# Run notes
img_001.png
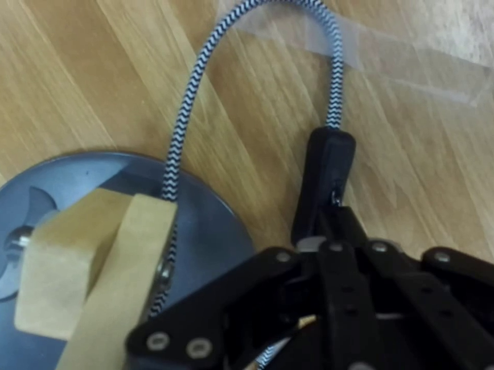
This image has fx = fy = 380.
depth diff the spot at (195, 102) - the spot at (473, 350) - 4.0 inches
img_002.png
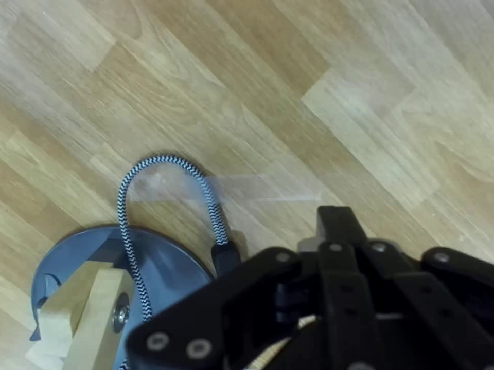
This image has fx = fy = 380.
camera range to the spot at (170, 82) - 9.2 inches
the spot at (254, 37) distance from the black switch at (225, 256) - 5.5 inches
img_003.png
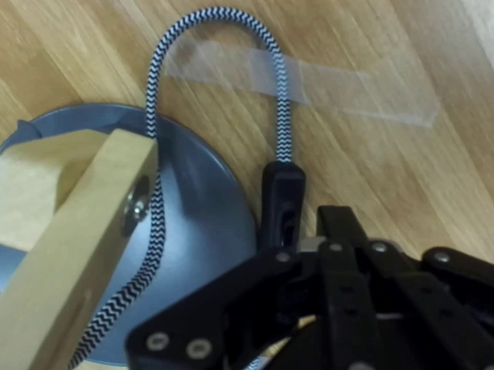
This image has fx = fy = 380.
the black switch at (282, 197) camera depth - 6.8 inches
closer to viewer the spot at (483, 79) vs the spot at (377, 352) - The spot at (377, 352)
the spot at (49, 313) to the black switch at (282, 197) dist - 4.1 inches
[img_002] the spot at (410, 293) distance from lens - 3.7 inches
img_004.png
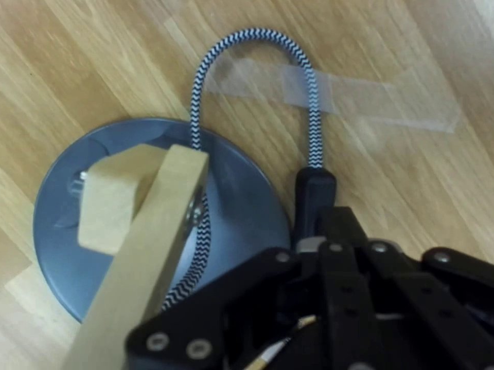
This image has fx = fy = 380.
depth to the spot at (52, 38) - 7.6 inches
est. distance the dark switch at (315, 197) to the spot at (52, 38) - 6.0 inches
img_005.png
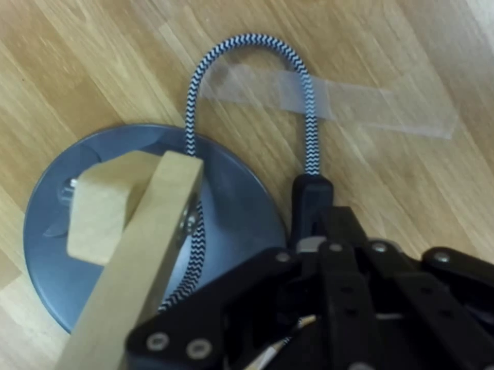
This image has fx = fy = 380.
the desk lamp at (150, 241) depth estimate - 4.7 inches
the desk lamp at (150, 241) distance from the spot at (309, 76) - 4.4 inches
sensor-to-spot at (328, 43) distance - 7.1 inches
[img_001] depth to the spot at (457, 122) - 7.0 inches
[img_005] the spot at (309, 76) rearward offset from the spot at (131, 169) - 1.9 inches
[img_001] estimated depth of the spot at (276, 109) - 6.8 inches
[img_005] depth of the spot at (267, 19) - 7.1 inches
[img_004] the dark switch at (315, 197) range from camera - 7.3 inches
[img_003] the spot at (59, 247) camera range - 4.1 inches
